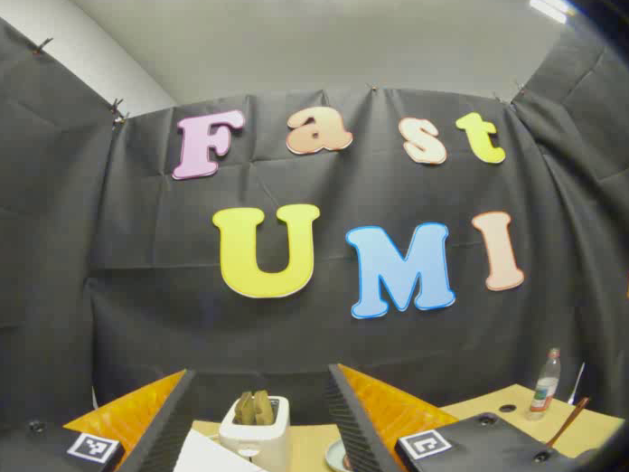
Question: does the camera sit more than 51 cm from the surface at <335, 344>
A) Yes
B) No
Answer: A

